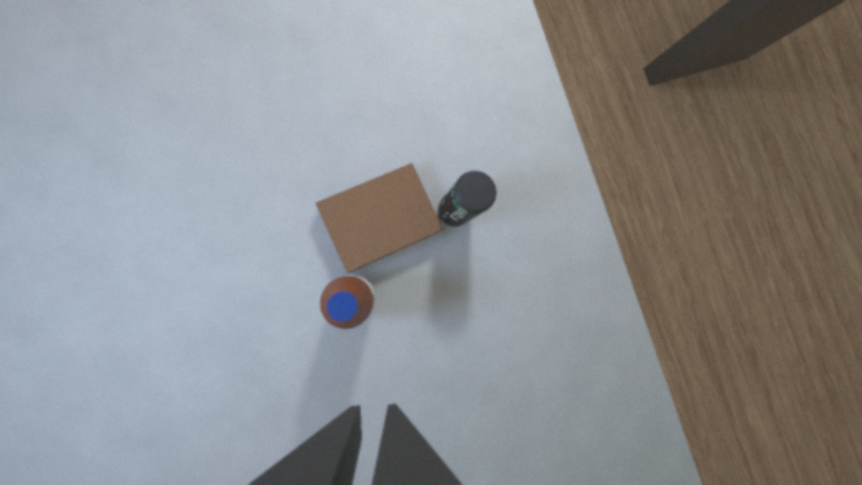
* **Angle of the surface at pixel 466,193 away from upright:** 89°
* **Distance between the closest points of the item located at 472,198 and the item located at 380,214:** 0.4 inches
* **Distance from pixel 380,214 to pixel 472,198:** 5.8 inches
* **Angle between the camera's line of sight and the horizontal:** 81°
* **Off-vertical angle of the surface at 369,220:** 90°
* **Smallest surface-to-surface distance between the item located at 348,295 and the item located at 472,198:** 5.6 inches
